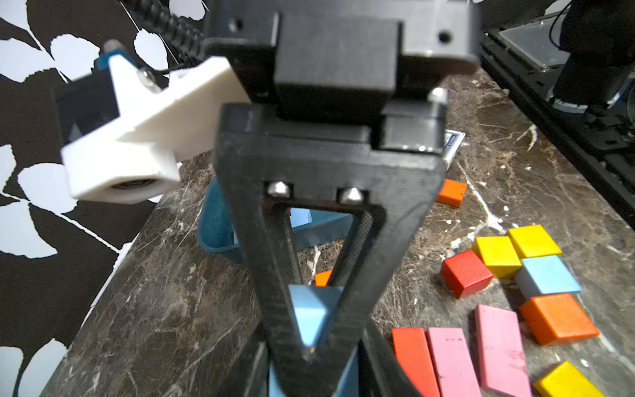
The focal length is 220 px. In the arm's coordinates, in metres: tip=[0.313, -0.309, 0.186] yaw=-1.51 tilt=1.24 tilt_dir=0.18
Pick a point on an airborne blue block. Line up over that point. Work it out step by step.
Airborne blue block: pixel (311, 314)
Where the gripper would land: (312, 318)
Gap right in the image ≈ 0.007 m
Gap up in the image ≈ -0.005 m
Image right, in the arm's axes = (cos(yaw), sin(yaw)) = (cos(-1.51), sin(-1.51)) = (0.061, -0.998)
Image up, in the arm's axes = (-sin(yaw), cos(yaw)) = (0.998, 0.061)
Move = gap right × image right + gap up × image up = 0.007 × (0.061, -0.998) + (-0.005) × (0.998, 0.061) = (-0.005, -0.007) m
Target = tip + move = (0.313, -0.309) + (-0.005, -0.007) = (0.308, -0.316) m
Distance to move = √((-0.005)² + (-0.007)²) = 0.009 m
Lined up already (within 0.02 m)? 0.009 < 0.02, so yes
